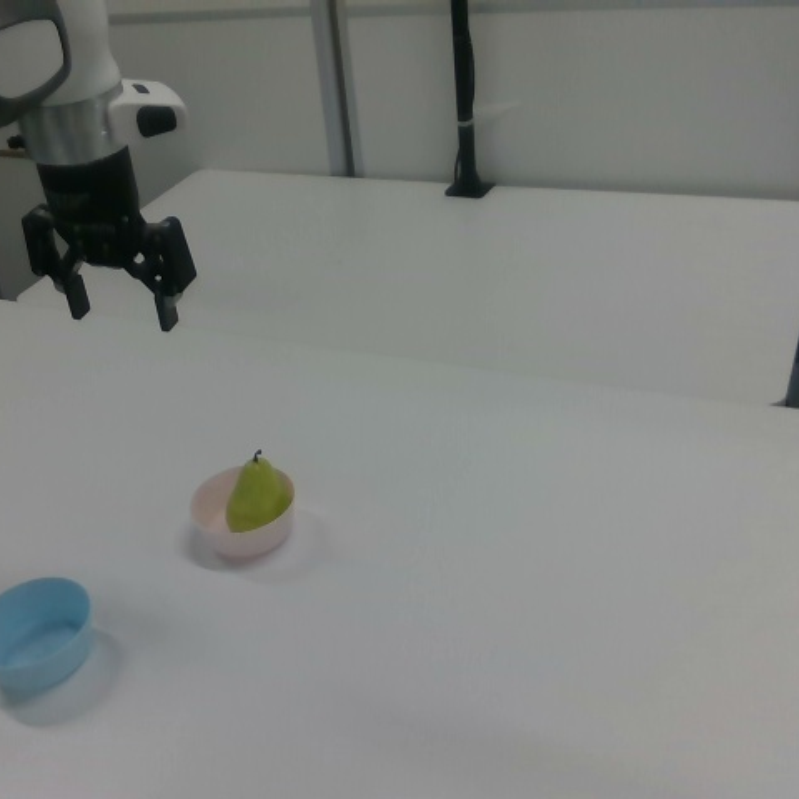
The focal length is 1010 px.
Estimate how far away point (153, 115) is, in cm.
79.9
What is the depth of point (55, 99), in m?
0.751
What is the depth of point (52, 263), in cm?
90.8
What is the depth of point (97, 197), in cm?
81.0
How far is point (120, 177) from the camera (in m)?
0.817
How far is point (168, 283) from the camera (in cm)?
86.0
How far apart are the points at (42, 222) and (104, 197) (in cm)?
9.5
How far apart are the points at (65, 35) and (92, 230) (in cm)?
17.6
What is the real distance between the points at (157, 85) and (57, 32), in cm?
13.5
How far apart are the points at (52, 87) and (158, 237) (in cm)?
15.3
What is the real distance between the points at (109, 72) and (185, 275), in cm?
17.8
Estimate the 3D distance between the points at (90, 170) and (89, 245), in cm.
8.4
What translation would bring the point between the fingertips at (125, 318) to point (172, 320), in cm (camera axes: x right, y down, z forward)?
4.7, 0.4, -2.9
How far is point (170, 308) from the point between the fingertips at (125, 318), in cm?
6.0
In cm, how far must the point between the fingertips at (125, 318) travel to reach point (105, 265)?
6.3
